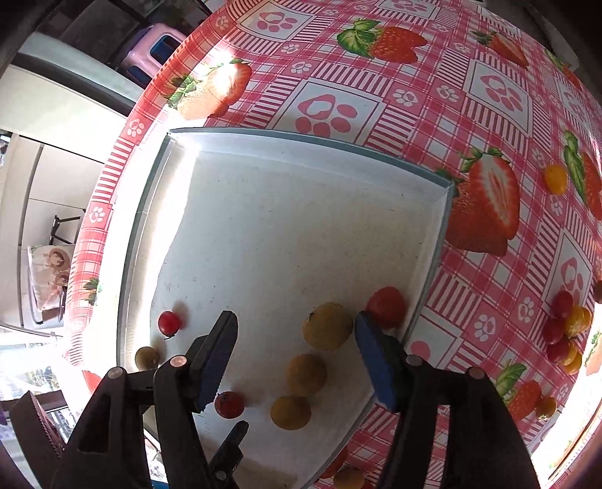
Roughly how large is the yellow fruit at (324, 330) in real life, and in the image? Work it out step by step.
Real size ≈ 3.0 cm
Edge pixels: (312, 346), (344, 307)
Size in the image = √((344 - 312)² + (346 - 307)²) = 50 px
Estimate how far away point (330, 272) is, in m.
0.142
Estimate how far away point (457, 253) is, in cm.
12.1
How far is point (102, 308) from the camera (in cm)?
20.6
